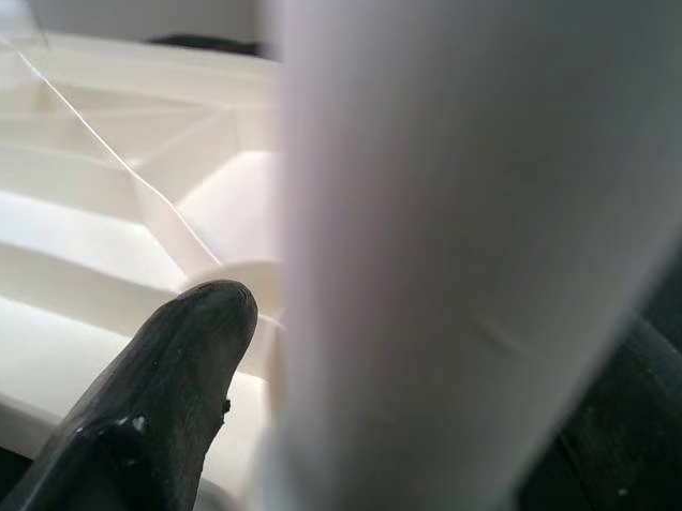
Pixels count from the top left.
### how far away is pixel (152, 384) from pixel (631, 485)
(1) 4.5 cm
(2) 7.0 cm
(2)

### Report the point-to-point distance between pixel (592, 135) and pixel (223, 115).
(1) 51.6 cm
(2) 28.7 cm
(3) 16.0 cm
(2)

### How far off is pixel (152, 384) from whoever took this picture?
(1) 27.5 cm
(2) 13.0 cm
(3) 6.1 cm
(3)

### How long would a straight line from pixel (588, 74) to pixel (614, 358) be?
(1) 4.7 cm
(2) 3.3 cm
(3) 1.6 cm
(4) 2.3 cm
(1)

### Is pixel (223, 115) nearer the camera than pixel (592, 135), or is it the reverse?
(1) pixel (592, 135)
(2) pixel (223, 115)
(1)

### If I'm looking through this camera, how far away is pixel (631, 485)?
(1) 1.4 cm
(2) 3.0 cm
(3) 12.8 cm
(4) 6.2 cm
(4)

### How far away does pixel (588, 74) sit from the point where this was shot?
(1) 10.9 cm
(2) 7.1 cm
(2)

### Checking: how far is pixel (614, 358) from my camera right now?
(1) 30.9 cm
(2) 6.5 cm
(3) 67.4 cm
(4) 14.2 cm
(2)

